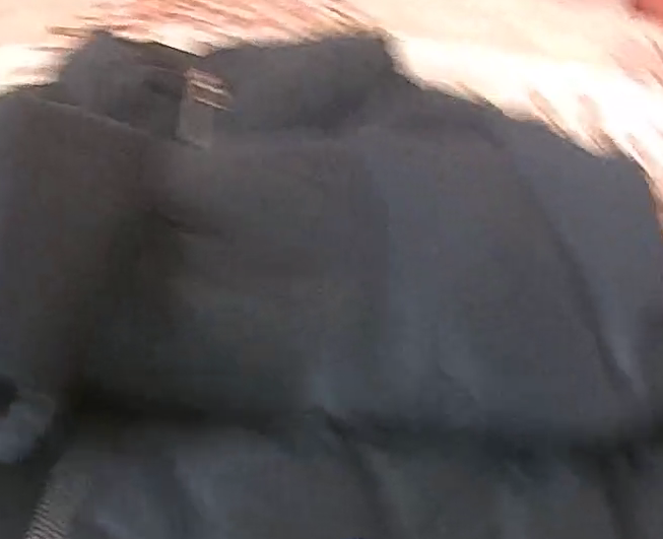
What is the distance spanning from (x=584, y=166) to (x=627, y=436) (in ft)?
0.520

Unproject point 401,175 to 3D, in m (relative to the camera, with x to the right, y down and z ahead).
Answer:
(0.035, -0.046, 0.302)

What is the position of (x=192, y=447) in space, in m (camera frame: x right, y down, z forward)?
(-0.049, 0.064, 0.215)

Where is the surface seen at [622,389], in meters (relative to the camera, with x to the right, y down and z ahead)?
(0.117, 0.039, 0.225)

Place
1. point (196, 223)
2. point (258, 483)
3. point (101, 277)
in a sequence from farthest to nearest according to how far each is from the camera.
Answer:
point (196, 223) → point (101, 277) → point (258, 483)

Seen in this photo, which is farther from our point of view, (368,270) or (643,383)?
(368,270)

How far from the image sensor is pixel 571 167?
1.086 feet

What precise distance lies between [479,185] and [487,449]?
0.441 ft

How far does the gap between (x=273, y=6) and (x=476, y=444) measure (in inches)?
22.05

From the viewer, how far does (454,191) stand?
0.296m

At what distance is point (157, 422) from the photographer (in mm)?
223

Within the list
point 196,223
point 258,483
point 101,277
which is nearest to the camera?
point 258,483

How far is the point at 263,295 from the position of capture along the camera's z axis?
0.249 m

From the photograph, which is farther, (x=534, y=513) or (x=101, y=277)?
(x=101, y=277)

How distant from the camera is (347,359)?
24.0cm

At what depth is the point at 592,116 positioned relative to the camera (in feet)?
1.629

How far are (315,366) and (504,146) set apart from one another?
0.203 meters

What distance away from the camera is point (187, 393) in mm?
220

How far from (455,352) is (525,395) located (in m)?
0.032

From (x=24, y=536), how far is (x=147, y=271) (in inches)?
4.61

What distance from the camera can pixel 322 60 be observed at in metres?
0.420

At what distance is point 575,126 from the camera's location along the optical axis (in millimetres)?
475

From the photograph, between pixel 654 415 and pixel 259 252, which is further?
pixel 259 252
